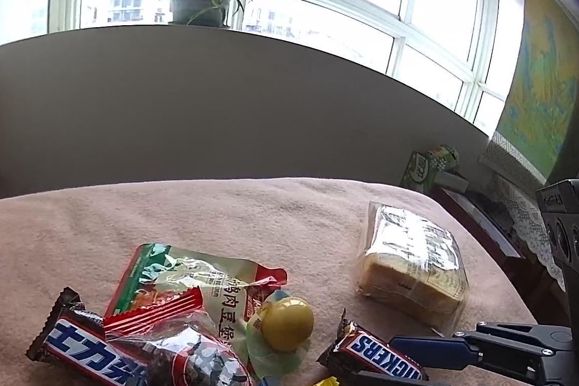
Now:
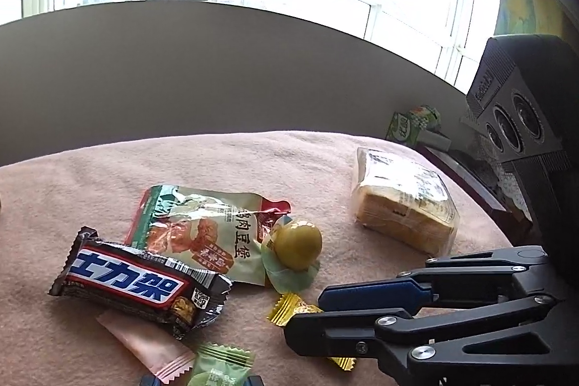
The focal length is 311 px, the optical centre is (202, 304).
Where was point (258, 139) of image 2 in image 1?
[265, 188]
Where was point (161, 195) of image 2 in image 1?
[151, 256]
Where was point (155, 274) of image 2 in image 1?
[132, 359]
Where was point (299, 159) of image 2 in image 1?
[306, 213]
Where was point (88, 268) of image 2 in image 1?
[65, 342]
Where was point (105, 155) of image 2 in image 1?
[104, 200]
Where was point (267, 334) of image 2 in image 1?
out of view
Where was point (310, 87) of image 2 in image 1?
[328, 124]
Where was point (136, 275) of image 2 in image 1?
[112, 357]
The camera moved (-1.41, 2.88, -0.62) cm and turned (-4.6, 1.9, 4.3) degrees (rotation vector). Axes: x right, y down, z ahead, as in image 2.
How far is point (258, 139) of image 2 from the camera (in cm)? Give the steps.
In image 1: (265, 188)
Lens distortion: too large to triangulate
Estimated depth ≈ 27.5 cm
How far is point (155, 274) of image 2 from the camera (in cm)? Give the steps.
In image 1: (132, 359)
Lens distortion: small
Without the rotation = (132, 359) rotated by (4.6, -1.9, -4.3) degrees = (125, 339)
Parallax in y = 339 - 274 = 65 px
Pixels from centre = 339 - 304 = 35 px
Depth = (focal length * move down - pixels from centre * move ahead) / parallax = (311 * 2.88 - 35 * (-0.62)) / 65 = (895.68 - (-21.7)) / 65 = 917.38 / 65 = 14.1 cm
